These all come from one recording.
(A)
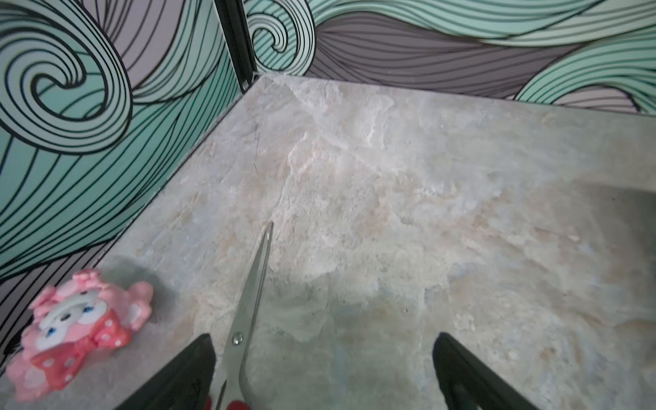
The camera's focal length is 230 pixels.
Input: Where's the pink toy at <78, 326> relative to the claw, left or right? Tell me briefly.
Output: From what I can see, left.
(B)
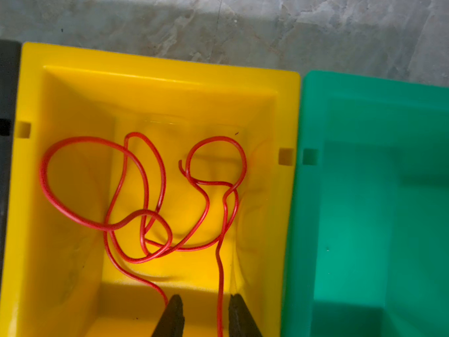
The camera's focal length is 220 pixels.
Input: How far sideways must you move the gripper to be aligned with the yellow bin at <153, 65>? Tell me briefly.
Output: About 2.0 cm to the left.
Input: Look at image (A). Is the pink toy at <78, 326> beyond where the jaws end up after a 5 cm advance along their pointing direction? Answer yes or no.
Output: No.
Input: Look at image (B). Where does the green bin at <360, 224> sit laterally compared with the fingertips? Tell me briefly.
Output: About 12.1 cm to the right, I think.
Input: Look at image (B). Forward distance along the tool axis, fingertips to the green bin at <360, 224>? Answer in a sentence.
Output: The green bin at <360, 224> is 7.6 cm ahead.
